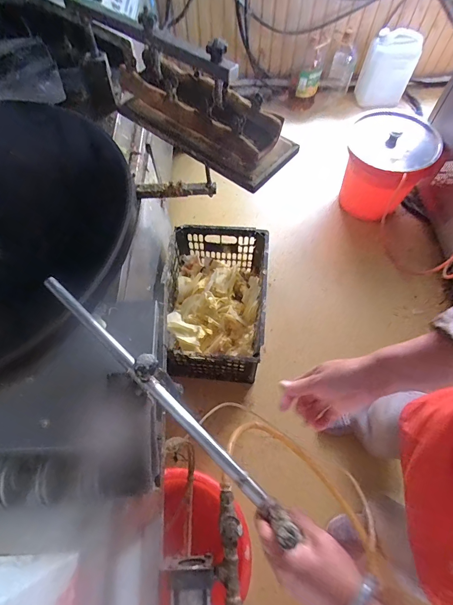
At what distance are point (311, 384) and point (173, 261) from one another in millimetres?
790

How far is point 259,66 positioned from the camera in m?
1.939

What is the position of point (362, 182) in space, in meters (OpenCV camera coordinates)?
(0.570, -0.503, 1.410)

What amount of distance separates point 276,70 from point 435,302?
1574 mm

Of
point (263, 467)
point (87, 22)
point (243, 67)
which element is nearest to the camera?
point (87, 22)

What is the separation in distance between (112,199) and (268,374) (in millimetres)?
792

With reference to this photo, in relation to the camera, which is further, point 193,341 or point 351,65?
point 351,65

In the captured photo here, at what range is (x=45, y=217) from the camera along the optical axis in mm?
1038

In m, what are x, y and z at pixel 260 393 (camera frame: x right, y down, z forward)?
(0.120, 0.322, 1.170)

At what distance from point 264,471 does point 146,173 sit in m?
1.014

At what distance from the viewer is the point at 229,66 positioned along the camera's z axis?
60.2 centimetres

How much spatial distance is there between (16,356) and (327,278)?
3.776ft

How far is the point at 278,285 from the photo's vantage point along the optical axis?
133.5cm

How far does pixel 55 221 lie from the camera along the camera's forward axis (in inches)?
41.34

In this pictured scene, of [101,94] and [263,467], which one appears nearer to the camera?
[101,94]

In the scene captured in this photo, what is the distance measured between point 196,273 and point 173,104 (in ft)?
1.988

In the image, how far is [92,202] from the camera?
3.351ft

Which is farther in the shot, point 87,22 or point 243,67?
point 243,67

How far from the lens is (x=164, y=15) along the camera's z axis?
1705 mm

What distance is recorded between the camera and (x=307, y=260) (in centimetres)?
138.7

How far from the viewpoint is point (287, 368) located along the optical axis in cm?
123.7

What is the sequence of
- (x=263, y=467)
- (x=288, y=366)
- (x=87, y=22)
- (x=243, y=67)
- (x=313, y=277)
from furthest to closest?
(x=243, y=67)
(x=313, y=277)
(x=288, y=366)
(x=263, y=467)
(x=87, y=22)

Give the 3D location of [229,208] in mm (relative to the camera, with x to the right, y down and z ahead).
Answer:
(10, -433, 1529)
